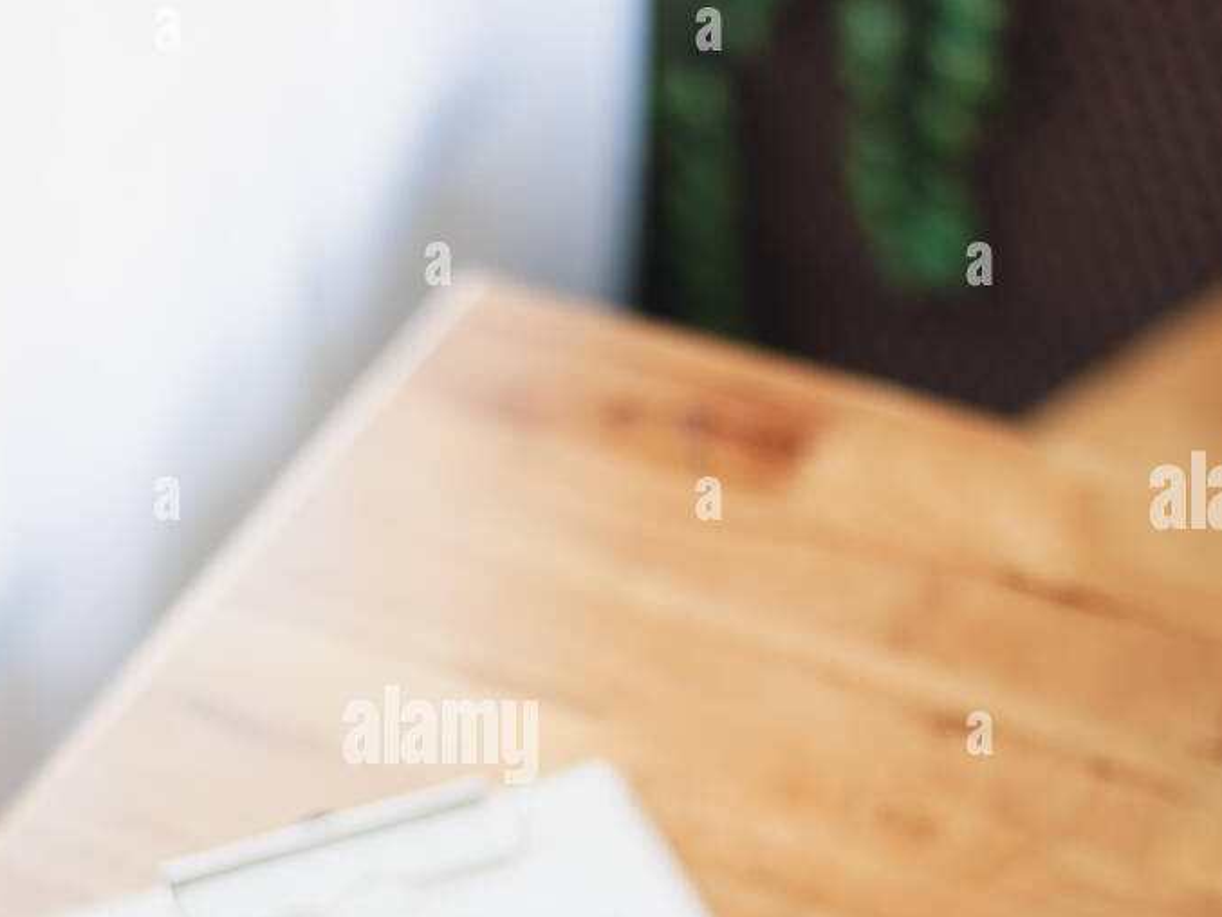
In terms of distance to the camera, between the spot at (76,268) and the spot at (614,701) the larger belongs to the spot at (76,268).
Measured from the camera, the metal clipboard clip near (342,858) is 0.857 m away.
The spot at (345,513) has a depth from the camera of 0.982 m.
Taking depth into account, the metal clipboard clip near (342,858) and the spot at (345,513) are 0.166 m apart.
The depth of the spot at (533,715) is 0.910 m.
